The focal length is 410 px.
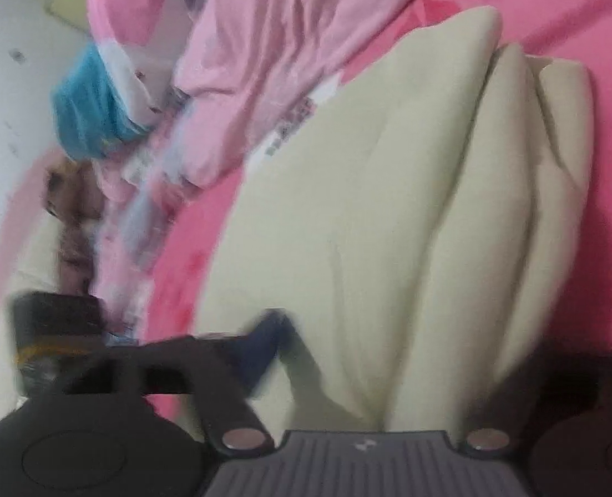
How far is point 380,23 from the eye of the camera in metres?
0.349

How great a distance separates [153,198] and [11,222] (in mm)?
1125

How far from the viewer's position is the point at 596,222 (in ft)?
0.386

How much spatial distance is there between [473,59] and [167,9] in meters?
0.656

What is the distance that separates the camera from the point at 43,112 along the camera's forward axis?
1.719 meters

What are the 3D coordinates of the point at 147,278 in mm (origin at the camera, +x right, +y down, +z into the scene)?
(-355, 70, 882)

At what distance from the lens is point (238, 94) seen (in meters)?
0.501

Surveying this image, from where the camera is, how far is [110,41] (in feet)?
2.162

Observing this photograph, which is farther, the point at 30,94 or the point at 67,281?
the point at 30,94

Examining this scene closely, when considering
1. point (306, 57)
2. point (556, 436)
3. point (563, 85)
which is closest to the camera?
point (556, 436)

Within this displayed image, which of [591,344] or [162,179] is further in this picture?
[162,179]

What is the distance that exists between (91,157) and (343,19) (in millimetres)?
823

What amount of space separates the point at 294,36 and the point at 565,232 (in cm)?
40.7

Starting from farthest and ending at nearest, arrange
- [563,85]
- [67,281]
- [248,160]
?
[67,281] > [248,160] > [563,85]

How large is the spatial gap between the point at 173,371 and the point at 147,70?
30.07 inches

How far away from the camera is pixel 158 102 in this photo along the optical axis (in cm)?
76.7

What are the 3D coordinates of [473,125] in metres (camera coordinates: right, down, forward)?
(0.049, -0.037, 0.112)

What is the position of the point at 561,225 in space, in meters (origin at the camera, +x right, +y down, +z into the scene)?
(0.066, -0.005, 0.093)

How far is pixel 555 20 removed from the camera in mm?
168

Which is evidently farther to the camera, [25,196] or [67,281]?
[25,196]

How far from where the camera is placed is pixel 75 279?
4.136 feet

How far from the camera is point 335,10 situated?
37.9 cm

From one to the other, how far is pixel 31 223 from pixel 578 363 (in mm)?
1888
